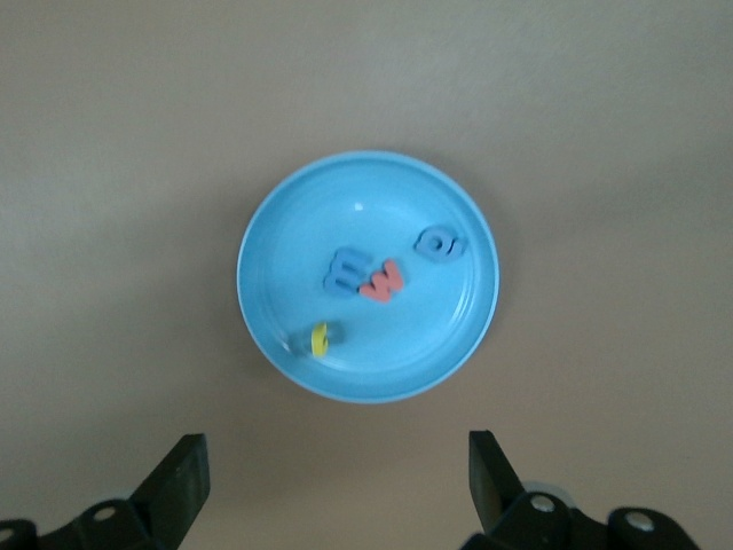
Q: Is the sky blue plate seen at (378,211) nearer the camera than the spot at (40,518), or is it the reverse?
A: Of the sky blue plate seen at (378,211) and the spot at (40,518), the one in front from the camera's view is the sky blue plate seen at (378,211).
Q: Does the spot at (61,360) fall at a range of less than 0.5 meters from the camera? (Y/N)
A: Y.
Q: Roughly how far is the spot at (40,518) from the spot at (141,212) in the actual scene?
A: distance from the spot at (40,518) to the spot at (141,212) is roughly 0.332 meters
Q: Work out how far the spot at (387,212) is from the camera's viewpoint.
A: The distance between the lens and the spot at (387,212) is 0.341 meters.
Q: Is the spot at (254,34) or is the spot at (473,408) the farther one from the camera?
A: Ranking the spot at (254,34) and the spot at (473,408) by depth, the farther comes out as the spot at (473,408).
Q: The spot at (141,212) closer than 0.2 meters to the lens? (Y/N)
A: N.
